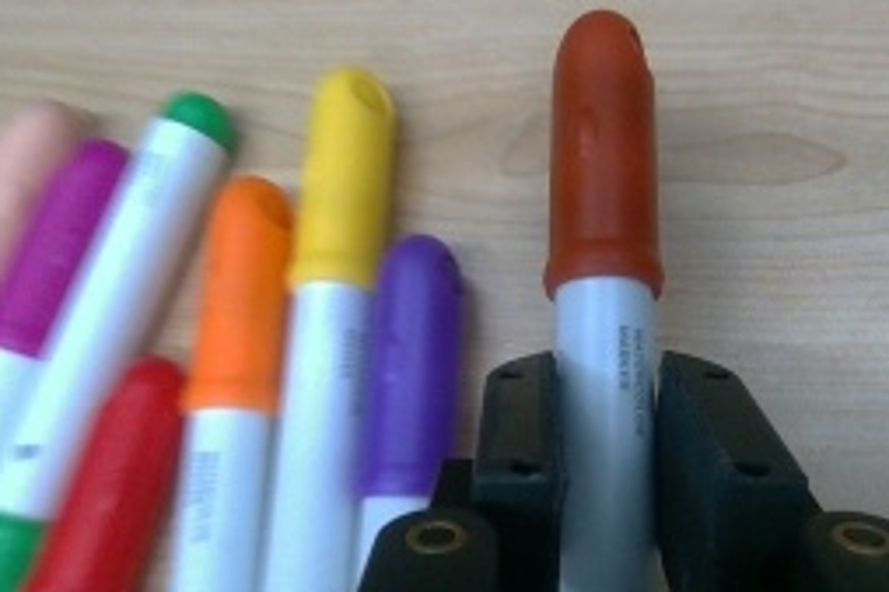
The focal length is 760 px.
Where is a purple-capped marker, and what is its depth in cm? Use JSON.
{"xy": [421, 292], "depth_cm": 12.9}
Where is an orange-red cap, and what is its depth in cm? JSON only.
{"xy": [600, 190], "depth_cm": 9.8}
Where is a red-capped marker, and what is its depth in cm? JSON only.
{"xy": [96, 548], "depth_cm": 12.8}
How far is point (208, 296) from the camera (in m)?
0.14
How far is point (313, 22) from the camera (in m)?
0.17
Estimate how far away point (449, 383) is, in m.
0.13
